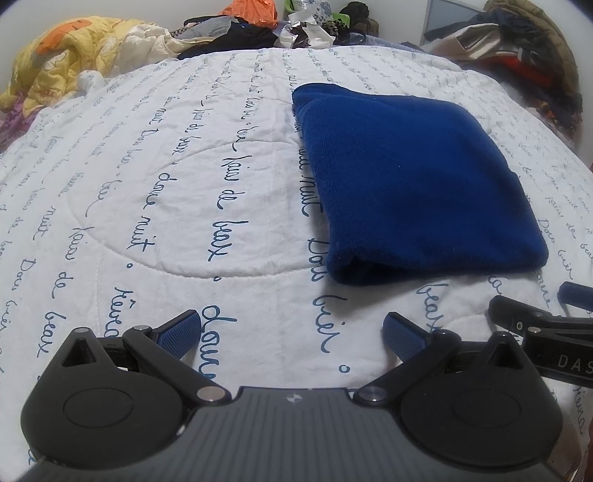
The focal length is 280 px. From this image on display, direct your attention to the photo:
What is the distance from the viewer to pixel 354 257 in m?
0.14

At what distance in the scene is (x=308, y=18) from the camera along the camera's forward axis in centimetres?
67.4

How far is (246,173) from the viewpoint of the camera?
23.2 centimetres

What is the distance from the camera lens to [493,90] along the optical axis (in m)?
0.56

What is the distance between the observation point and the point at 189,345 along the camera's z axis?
125 millimetres

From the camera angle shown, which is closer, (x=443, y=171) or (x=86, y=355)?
(x=86, y=355)

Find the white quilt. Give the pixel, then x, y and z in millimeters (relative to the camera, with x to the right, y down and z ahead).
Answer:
(155, 193), at (-119, -47, 215)

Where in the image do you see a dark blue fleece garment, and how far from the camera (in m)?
(411, 182), 0.176 m

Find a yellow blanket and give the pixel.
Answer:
(59,70)

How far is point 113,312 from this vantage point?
145 mm

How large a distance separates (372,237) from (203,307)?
4.06 inches

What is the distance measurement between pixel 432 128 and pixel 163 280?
10.46 inches

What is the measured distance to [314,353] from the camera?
0.14 meters

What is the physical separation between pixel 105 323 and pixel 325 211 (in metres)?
0.15

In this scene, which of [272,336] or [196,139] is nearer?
[272,336]

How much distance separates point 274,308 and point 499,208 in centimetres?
19.2

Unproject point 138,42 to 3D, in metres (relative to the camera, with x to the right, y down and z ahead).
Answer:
(-0.438, -0.573, 0.517)

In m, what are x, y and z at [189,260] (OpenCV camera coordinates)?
(-0.069, 0.008, 0.174)

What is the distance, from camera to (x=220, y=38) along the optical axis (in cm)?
63.0

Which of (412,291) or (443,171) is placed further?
(443,171)
